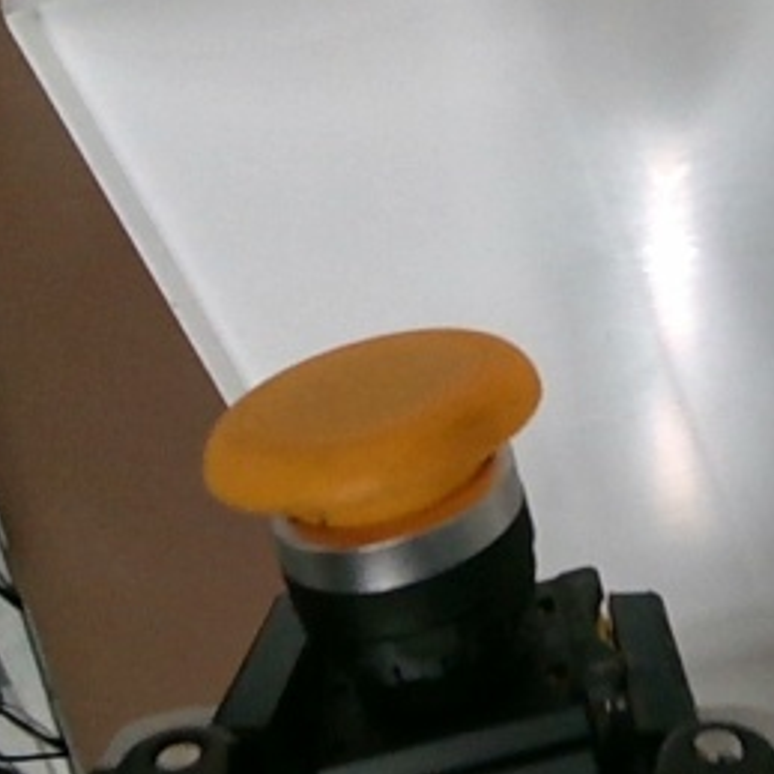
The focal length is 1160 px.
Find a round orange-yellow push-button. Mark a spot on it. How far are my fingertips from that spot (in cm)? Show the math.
Where the fingertips would meet: at (469, 650), depth ≈ 16.4 cm
Round orange-yellow push-button: at (381, 425), depth ≈ 12.7 cm
Forward = object depth - fingertip depth = 12.7 - 16.4 = -3.7 cm
Right of the fingertips ≈ -0.7 cm
Down from the fingertips ≈ -3.8 cm
Straight-line distance = √(forward² + right² + down²) = √((-3.7)² + (-0.7)² + (-3.8)²) = 5.3 cm
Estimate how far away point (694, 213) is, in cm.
26.1
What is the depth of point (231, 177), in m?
0.27
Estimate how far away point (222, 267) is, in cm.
28.5
